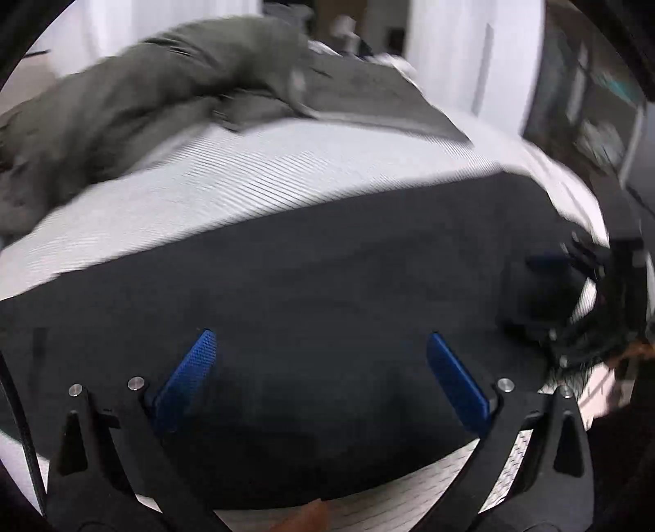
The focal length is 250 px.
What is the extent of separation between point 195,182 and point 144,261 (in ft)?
0.612

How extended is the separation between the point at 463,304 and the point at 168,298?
23.9 centimetres

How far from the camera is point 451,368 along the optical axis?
8.6 centimetres

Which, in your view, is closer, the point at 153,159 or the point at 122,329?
the point at 122,329

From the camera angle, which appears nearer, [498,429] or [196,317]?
[498,429]

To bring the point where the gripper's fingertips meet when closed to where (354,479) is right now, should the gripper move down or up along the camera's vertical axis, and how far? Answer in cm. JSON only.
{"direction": "down", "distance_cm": 7.6}

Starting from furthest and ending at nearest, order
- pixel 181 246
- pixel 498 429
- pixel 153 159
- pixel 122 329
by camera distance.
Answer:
pixel 153 159 → pixel 181 246 → pixel 122 329 → pixel 498 429

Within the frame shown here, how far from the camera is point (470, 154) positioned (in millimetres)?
470

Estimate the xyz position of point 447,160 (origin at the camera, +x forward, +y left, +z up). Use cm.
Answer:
(44.1, -25.2, 20.6)

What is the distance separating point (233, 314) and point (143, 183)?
365mm

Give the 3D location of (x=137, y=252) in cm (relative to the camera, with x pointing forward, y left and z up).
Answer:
(23.0, 20.8, 1.1)

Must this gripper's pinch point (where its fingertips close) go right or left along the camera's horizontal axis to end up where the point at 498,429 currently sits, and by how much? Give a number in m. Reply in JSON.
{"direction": "right", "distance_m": 0.048}

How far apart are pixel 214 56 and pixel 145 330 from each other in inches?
28.43

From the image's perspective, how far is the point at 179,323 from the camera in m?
0.170

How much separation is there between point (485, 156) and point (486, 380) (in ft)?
1.953

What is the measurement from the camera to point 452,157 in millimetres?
450

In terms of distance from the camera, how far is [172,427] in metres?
0.061

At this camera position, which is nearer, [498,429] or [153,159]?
[498,429]

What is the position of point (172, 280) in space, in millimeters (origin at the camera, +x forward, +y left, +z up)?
(204, 137, -17)

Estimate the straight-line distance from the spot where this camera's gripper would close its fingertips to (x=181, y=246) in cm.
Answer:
19.0

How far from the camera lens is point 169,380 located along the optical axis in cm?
6.9

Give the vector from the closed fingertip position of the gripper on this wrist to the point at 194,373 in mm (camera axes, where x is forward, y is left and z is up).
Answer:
(-43, 53, -11)

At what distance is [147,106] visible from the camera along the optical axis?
43.8 centimetres

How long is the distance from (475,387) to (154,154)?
24.37 inches

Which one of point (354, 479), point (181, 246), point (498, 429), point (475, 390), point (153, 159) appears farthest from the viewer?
point (153, 159)

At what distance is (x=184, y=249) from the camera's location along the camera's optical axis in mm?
234

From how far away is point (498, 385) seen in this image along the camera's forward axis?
63 millimetres
